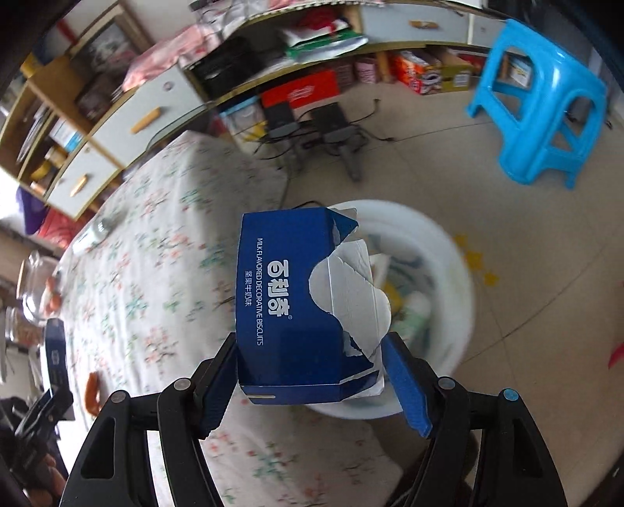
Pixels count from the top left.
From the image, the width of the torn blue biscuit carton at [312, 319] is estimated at 2.8 inches.
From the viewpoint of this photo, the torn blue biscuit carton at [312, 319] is 4.1 inches away.
